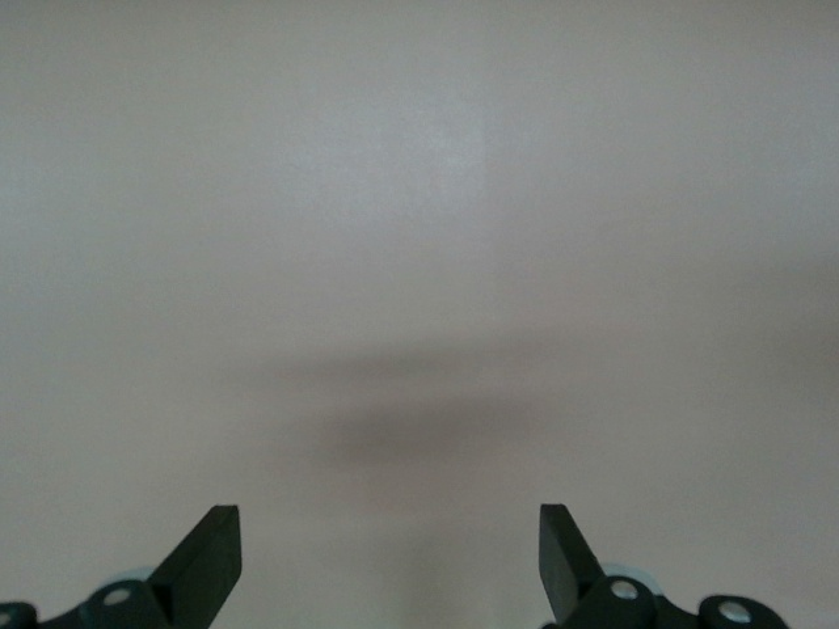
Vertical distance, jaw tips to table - 41 centimeters.
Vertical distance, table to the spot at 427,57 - 0 centimeters.
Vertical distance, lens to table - 57 centimeters.
